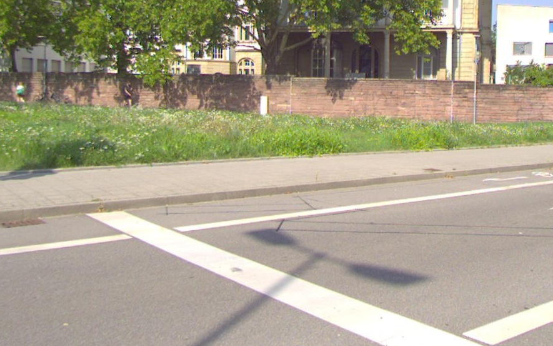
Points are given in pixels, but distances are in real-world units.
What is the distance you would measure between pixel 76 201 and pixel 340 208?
365cm

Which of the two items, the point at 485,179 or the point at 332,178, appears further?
the point at 485,179

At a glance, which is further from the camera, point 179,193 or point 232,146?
point 232,146

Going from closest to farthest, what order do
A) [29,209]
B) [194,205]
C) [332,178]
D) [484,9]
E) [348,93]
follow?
[29,209] < [194,205] < [332,178] < [348,93] < [484,9]

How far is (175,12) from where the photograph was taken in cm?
3191

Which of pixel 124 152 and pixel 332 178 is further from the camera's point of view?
pixel 124 152

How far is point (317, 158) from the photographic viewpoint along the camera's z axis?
1402 centimetres

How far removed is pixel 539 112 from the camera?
32600 mm

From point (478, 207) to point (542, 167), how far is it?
6.62m

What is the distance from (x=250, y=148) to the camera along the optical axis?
1389cm

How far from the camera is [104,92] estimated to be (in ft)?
136

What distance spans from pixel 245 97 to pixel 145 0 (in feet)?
25.7

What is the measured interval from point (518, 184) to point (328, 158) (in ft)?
13.9

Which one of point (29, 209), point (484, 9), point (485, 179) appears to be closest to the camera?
point (29, 209)

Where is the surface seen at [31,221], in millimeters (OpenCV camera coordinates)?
(-3063, 569, 8113)

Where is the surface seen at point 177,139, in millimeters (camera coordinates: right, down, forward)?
(-2168, -734, 13815)

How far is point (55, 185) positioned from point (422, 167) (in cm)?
734

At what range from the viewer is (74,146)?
12148 millimetres

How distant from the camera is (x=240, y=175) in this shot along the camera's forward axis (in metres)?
11.2

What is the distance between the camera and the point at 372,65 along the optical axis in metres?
46.9

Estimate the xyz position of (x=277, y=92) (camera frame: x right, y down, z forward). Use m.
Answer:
(0.06, -4.52, 36.17)

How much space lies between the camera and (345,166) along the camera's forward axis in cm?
1289

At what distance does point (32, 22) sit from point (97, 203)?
43.2 metres
